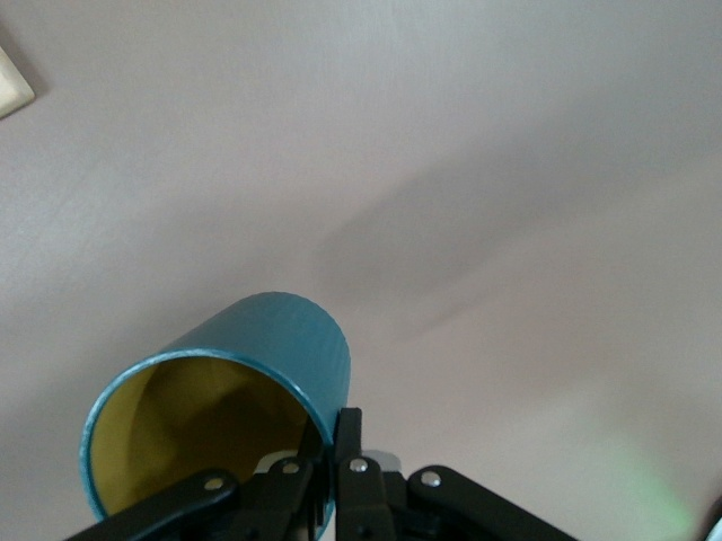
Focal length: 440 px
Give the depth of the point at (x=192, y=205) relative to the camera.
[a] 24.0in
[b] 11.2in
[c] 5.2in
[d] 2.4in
b
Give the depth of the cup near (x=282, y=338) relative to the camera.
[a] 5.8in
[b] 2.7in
a
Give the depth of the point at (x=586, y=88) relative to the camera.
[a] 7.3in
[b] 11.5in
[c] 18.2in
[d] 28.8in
b
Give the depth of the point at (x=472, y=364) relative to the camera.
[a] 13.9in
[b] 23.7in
a
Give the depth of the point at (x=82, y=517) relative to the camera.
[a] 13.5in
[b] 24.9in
a
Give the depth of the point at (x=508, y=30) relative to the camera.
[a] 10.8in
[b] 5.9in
a
